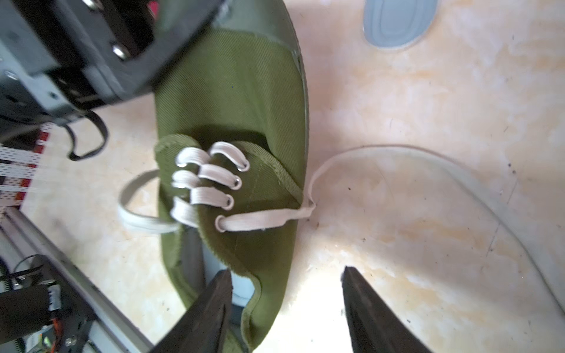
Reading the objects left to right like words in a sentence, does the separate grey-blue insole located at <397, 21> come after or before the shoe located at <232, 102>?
after

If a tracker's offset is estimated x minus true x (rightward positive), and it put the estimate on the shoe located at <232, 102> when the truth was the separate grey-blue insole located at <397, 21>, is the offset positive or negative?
negative

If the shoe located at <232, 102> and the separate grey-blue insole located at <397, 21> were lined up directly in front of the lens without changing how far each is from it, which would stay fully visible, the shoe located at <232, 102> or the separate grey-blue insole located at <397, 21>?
the shoe

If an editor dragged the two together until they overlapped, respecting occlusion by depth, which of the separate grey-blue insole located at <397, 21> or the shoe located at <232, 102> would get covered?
the separate grey-blue insole

